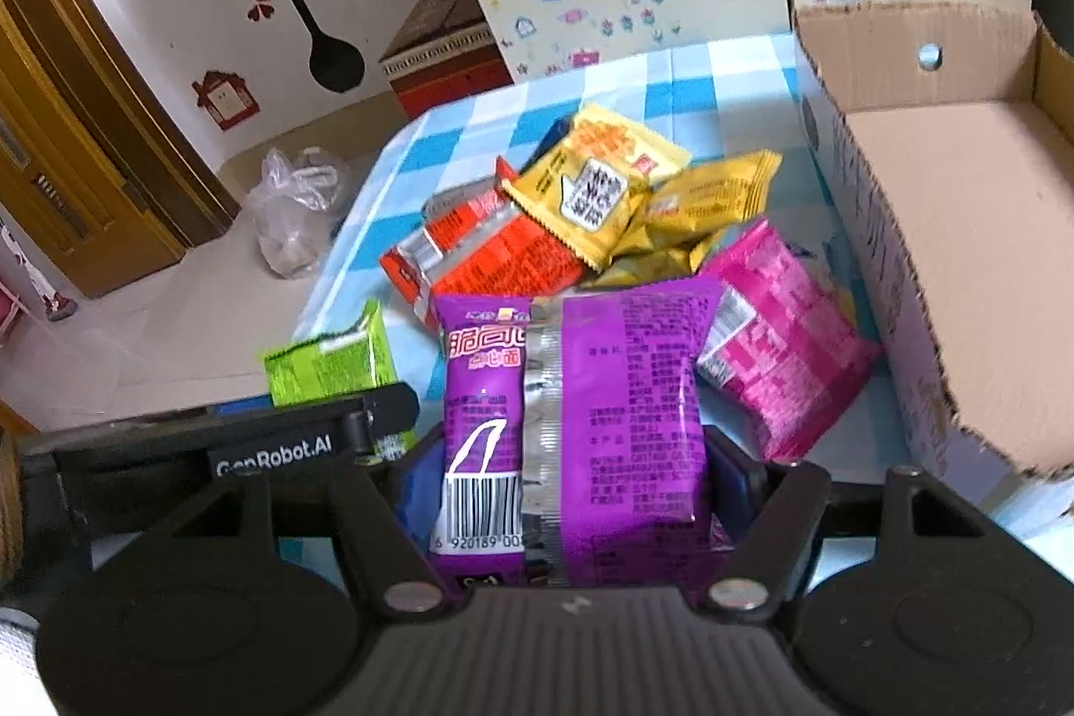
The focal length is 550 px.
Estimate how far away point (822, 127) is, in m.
0.269
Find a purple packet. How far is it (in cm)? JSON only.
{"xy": [617, 483], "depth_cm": 11.2}
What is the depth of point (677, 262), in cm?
24.4
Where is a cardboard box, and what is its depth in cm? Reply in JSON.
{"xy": [1004, 198], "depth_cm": 23.4}
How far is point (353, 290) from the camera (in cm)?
37.1
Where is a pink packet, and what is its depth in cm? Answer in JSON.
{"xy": [781, 352], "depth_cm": 21.2}
